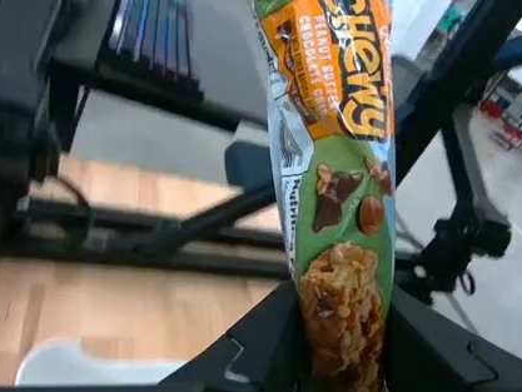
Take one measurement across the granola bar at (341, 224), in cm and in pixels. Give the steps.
Real size ≈ 2.4 cm
Opposite edges: (281, 226), (394, 223)
Size in pixels = √((394 − 281)² + (226 − 223)²) = 113 px
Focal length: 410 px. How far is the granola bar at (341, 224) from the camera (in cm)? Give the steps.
Distance = focal length × real size / size in pixels = 410 × 2.4 / 113 = 8.7 cm
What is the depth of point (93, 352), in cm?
34.3
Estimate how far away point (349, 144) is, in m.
0.083
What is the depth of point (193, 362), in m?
0.065
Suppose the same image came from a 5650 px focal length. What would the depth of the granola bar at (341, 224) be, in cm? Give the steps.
Distance = focal length × real size / size in pixels = 5650 × 2.4 / 113 = 120.0 cm
